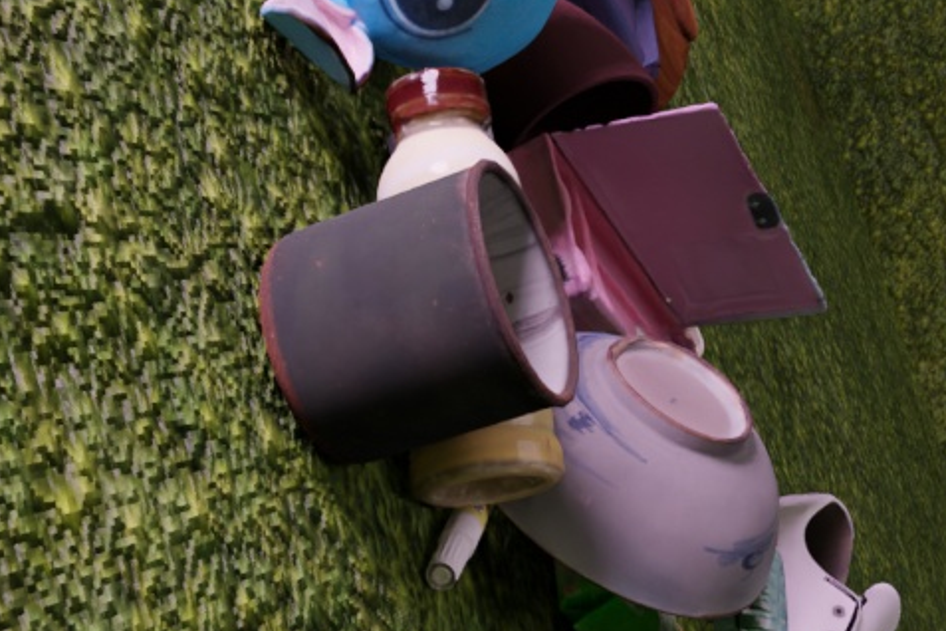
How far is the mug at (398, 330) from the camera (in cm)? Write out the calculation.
Edges: (271, 361), (560, 270)
Physical size ≈ 10.2 cm
Apparent size = √((560 - 271)² + (361 - 270)²) = 303 px
Focal length ≈ 1820 px
Depth = focal length × physical size / apparent size = 1820 × 10.2 / 303 = 61.3 cm
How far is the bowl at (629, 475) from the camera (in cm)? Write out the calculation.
Edges: (554, 425), (777, 524)
Physical size ≈ 9.9 cm
Apparent size = √((777 - 554)² + (524 - 425)²) = 244 px
Depth = focal length × physical size / apparent size = 1820 × 9.9 / 244 = 73.8 cm
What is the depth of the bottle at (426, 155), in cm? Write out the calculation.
Edges: (437, 69), (487, 510)
Physical size ≈ 16.7 cm
Apparent size = √((487 - 437)² + (510 - 69)²) = 444 px
Depth = focal length × physical size / apparent size = 1820 × 16.7 / 444 = 68.5 cm
